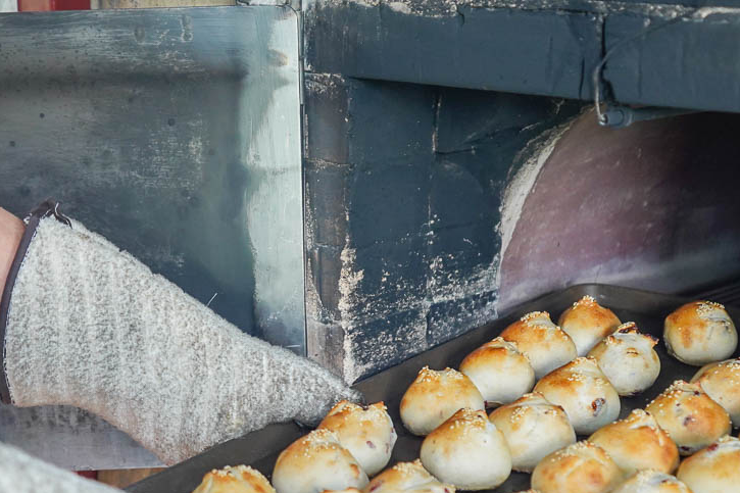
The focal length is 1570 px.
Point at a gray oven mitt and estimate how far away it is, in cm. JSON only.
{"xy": [139, 347], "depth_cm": 111.8}
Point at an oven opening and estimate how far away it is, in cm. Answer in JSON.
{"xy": [732, 216], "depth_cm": 157.2}
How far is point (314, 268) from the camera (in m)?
1.206
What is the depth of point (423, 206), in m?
1.234
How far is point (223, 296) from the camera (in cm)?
119.8
